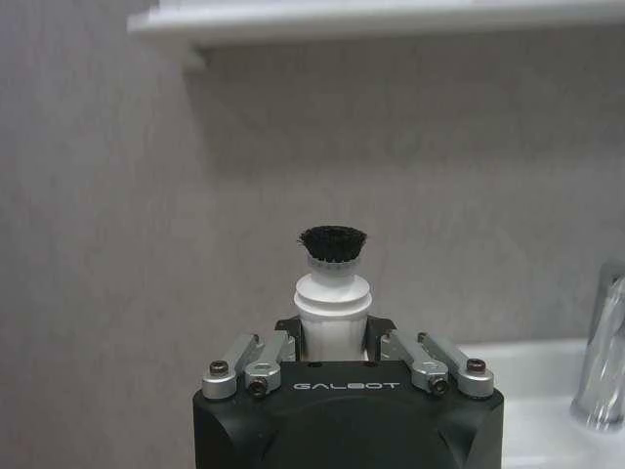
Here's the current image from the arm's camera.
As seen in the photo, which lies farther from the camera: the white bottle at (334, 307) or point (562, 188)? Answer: Point (562, 188)
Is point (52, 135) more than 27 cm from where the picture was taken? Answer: Yes
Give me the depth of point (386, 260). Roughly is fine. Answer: 49 cm
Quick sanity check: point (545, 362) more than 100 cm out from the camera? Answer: No
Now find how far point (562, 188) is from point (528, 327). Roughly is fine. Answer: 19 cm
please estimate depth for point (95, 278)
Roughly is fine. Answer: 49 cm
